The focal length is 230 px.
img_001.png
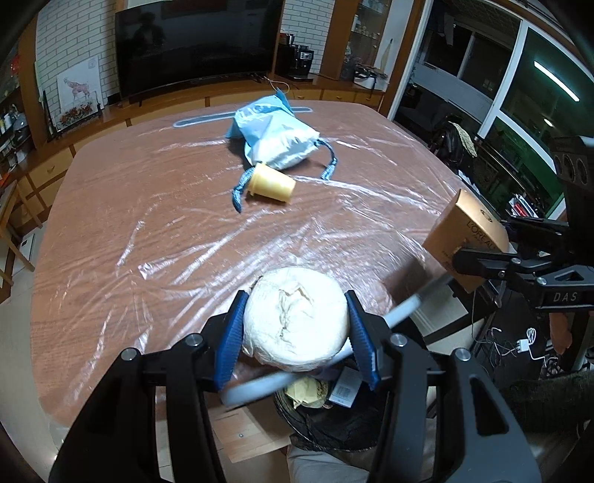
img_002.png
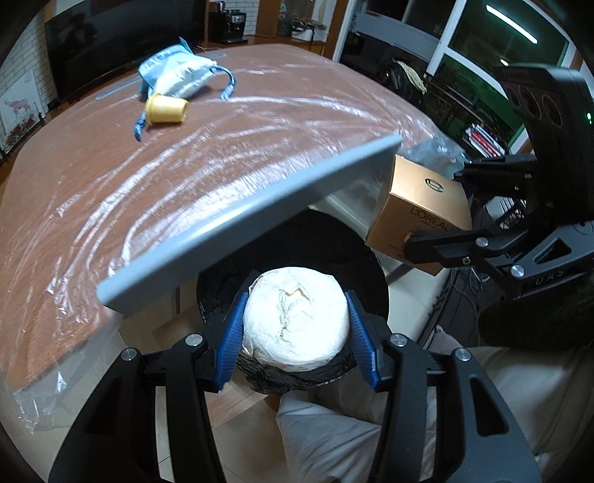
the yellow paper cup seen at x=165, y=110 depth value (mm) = 170
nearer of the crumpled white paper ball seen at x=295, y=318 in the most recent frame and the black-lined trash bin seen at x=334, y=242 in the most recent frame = crumpled white paper ball
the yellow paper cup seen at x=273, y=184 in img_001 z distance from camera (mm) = 212
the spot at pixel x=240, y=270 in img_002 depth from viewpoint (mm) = 342
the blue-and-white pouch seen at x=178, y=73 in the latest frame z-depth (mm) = 177
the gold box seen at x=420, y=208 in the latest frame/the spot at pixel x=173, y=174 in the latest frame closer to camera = gold box seen at x=420, y=208 in the latest frame
